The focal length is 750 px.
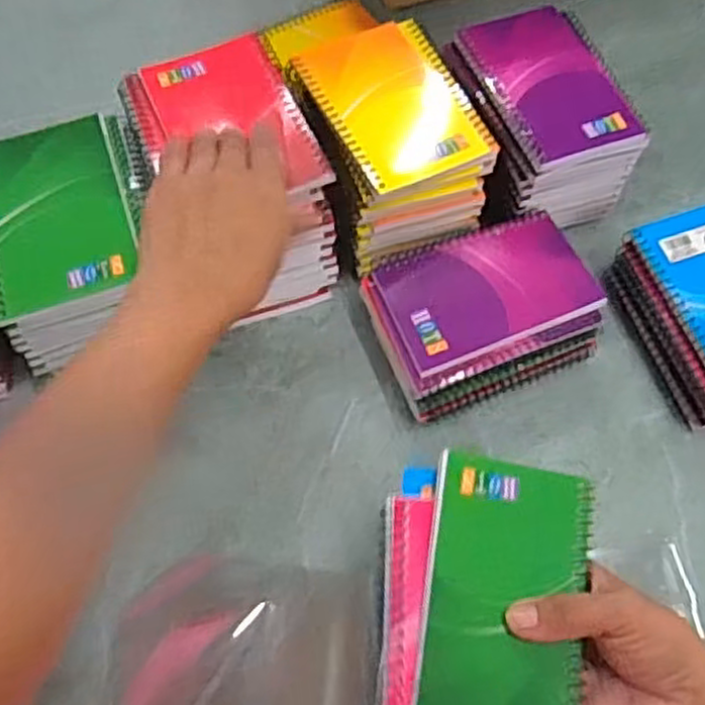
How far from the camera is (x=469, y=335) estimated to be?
0.462 metres

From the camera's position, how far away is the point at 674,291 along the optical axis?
47.2 centimetres

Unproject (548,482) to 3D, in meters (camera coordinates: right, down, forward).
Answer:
(0.104, 0.067, 0.396)

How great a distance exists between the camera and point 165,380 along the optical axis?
1.088 feet

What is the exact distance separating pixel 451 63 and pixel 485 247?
0.435 ft

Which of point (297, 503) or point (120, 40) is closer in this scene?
point (297, 503)

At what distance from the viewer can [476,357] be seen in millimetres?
459

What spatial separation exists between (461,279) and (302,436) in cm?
14.4

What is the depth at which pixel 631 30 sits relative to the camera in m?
0.666

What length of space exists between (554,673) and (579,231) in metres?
0.328

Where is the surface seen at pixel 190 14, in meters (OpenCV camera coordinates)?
(-0.148, -0.311, 0.683)

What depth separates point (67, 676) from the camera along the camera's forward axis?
444 mm

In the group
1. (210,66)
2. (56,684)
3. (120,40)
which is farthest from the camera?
(120,40)

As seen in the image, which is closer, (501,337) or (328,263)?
(501,337)

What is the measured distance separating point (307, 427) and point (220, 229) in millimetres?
177

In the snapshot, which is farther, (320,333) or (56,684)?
(320,333)

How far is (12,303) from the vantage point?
449 mm

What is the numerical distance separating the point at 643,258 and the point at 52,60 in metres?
0.516

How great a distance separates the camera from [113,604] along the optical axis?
0.459 m

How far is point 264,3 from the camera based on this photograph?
2.270 feet

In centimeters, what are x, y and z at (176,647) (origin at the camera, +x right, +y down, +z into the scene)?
(-9.4, 15.9, 45.1)

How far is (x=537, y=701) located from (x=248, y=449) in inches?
8.81

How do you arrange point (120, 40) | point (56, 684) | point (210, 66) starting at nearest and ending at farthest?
point (56, 684)
point (210, 66)
point (120, 40)
